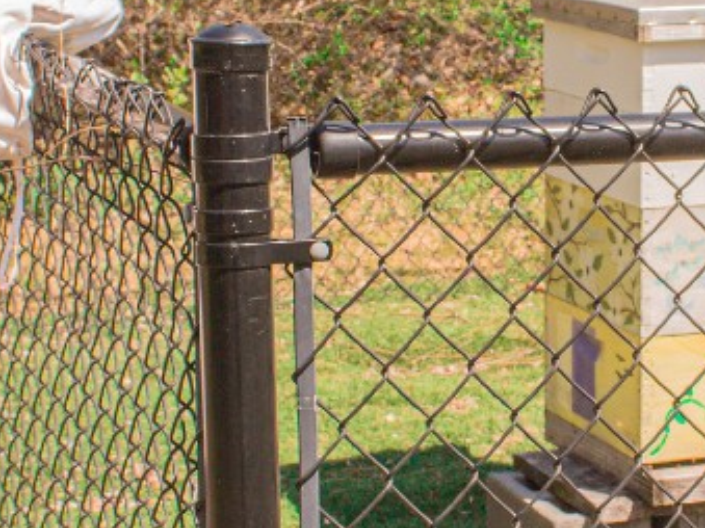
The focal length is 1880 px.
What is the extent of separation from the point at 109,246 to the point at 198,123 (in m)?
0.86

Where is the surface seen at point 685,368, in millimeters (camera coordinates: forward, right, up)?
(4088, 729, -231)

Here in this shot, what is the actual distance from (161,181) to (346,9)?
5.89m

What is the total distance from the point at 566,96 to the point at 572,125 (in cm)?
264

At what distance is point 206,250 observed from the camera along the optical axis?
70.6 inches

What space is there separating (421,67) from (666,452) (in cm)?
409

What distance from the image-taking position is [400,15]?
7936mm

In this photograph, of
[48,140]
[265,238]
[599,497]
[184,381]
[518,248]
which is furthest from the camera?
[518,248]

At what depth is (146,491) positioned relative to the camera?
4740 mm

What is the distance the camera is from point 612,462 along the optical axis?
14.2 feet

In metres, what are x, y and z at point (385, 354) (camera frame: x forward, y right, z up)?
(6.07, 0.11, -0.29)

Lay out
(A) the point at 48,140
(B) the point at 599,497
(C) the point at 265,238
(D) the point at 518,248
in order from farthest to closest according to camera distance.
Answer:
(D) the point at 518,248, (B) the point at 599,497, (A) the point at 48,140, (C) the point at 265,238

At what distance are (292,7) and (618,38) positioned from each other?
3848 millimetres

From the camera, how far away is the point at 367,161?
73.9 inches

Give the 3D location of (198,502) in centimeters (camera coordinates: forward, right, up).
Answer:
(204, -16, -25)

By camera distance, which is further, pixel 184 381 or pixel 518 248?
pixel 518 248

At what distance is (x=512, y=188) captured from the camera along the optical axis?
23.7 ft

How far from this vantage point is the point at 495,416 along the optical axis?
5627 mm

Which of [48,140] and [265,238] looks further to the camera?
[48,140]

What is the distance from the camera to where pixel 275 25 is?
780cm

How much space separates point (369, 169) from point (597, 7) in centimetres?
245

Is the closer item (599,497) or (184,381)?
(184,381)

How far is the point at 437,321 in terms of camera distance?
21.8 feet
